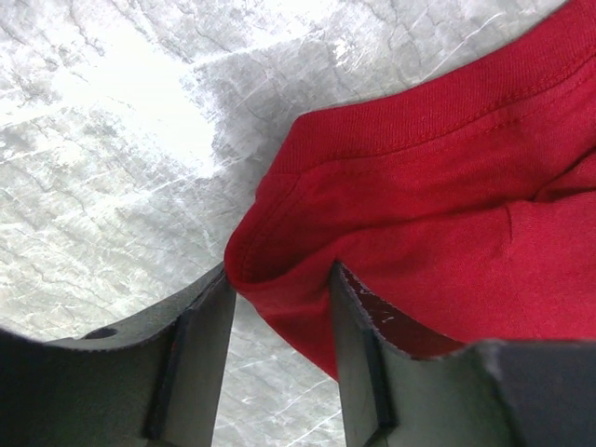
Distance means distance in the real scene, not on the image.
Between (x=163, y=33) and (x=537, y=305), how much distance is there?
18.4cm

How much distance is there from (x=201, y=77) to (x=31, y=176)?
0.247 ft

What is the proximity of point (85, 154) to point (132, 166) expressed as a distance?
17 millimetres

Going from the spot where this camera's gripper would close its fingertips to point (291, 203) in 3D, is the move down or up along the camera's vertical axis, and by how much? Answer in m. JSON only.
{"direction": "up", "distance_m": 0.026}

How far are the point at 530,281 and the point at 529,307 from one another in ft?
0.05

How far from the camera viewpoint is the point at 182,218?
0.14 metres

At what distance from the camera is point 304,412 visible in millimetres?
192

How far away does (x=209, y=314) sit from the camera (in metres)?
0.10

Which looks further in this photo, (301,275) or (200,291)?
(301,275)

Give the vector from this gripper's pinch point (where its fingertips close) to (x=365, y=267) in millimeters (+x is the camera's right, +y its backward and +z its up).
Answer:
(34, 0, 1)

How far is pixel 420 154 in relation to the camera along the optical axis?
0.13 meters

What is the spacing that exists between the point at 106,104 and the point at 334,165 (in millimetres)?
82

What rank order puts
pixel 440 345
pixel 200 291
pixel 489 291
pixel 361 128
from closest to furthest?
pixel 440 345, pixel 200 291, pixel 361 128, pixel 489 291

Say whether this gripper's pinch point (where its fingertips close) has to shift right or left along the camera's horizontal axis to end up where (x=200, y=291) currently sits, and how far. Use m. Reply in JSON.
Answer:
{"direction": "left", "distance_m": 0.022}

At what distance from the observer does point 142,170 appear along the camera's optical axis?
0.14 meters

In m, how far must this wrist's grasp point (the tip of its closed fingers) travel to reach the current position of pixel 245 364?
0.06

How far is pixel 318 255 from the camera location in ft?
0.47

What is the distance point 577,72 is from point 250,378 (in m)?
0.18

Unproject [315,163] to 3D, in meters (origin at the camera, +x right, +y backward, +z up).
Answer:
(0.007, -0.129, 0.022)

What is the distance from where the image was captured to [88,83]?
0.12 m

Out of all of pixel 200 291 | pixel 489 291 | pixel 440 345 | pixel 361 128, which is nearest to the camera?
pixel 440 345

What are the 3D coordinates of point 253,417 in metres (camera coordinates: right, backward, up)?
(-0.023, -0.193, -0.102)

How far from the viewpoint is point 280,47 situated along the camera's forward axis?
11.8cm

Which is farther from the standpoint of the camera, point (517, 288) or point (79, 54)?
point (517, 288)

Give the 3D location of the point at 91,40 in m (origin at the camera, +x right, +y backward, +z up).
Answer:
(-0.066, -0.116, 0.060)

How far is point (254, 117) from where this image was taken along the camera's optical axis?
5.02 inches

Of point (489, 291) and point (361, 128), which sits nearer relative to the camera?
point (361, 128)
